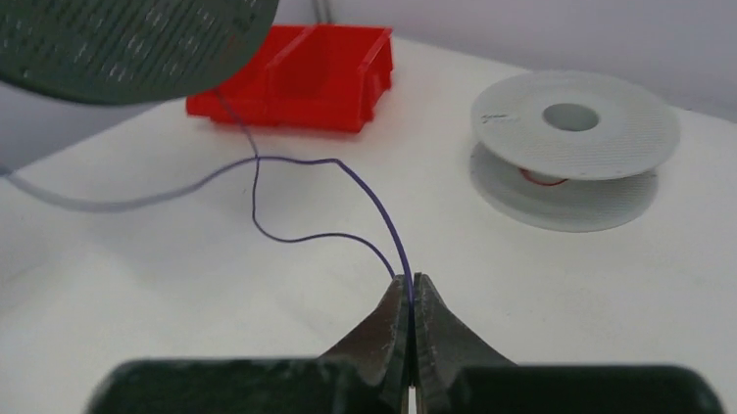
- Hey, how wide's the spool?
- 20.4 cm
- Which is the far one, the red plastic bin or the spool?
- The red plastic bin
